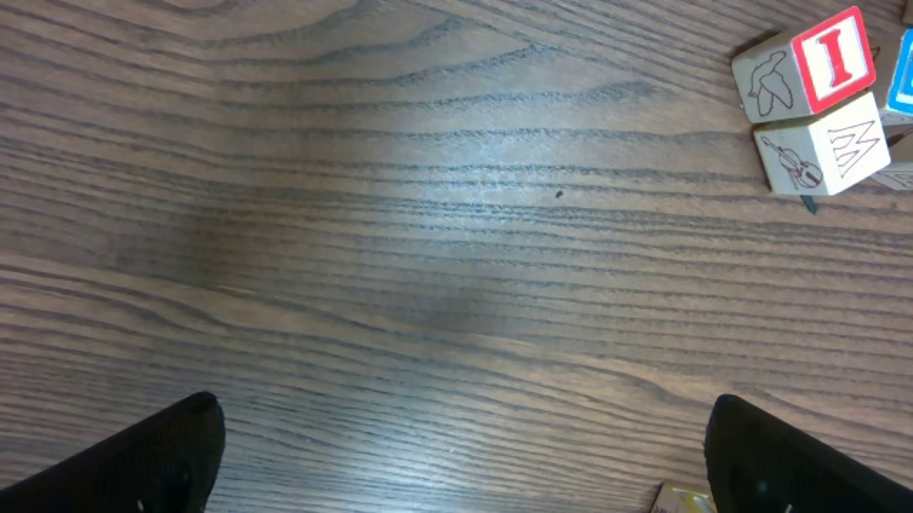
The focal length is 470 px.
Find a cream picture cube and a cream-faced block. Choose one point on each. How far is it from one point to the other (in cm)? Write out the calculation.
Cream picture cube: pixel (822, 150), depth: about 17.6 cm
Cream-faced block: pixel (806, 69), depth: about 17.0 cm
Difference across the image: about 3.1 cm
Depth difference = 17.6 - 17.0 = 0.6 cm
Total distance = sqrt(difference across the image^2 + depth difference^2) = sqrt(3.1^2 + 0.6^2) = 3.2 cm
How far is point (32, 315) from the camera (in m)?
0.169
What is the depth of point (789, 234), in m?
0.215
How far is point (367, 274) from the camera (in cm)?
18.7
